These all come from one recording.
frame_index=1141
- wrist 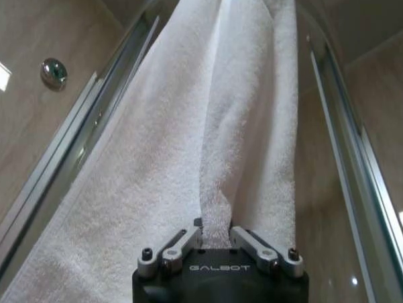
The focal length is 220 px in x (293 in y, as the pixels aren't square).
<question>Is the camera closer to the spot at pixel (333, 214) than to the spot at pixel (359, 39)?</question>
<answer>yes</answer>
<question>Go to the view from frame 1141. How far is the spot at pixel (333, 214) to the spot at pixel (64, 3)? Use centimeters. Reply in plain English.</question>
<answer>In the real scene, the spot at pixel (333, 214) and the spot at pixel (64, 3) are separated by 137.7 centimeters, point to point.</answer>
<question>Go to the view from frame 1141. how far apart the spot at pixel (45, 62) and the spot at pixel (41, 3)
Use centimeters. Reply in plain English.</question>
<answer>The segment joining the spot at pixel (45, 62) and the spot at pixel (41, 3) has a length of 23.3 centimeters.</answer>
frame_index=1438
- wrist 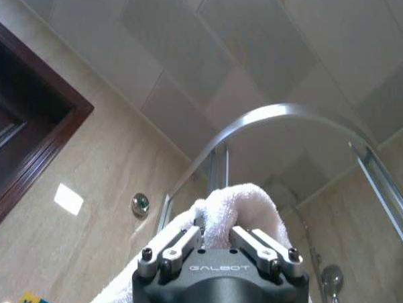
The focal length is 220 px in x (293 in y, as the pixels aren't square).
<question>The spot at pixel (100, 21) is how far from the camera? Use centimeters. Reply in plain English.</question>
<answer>Measured from the camera, the spot at pixel (100, 21) is 118.9 centimeters away.</answer>
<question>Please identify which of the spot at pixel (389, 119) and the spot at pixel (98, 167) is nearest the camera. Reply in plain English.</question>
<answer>In the depth comparison of the spot at pixel (389, 119) and the spot at pixel (98, 167), the closer one is the spot at pixel (98, 167).</answer>
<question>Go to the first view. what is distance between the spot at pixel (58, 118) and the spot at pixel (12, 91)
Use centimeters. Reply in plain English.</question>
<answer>A string stretched from the spot at pixel (58, 118) to the spot at pixel (12, 91) would measure 14.7 centimeters.</answer>
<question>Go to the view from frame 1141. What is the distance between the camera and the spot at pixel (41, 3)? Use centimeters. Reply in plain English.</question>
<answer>The camera's distance to the spot at pixel (41, 3) comes out to 93.4 centimeters.</answer>
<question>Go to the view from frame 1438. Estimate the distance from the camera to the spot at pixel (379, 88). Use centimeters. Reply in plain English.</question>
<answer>The spot at pixel (379, 88) lies at roughly 116.1 centimeters from the camera.</answer>
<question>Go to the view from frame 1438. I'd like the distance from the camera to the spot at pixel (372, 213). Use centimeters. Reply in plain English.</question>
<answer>In camera coordinates, the spot at pixel (372, 213) has a depth of 115.2 centimeters.</answer>
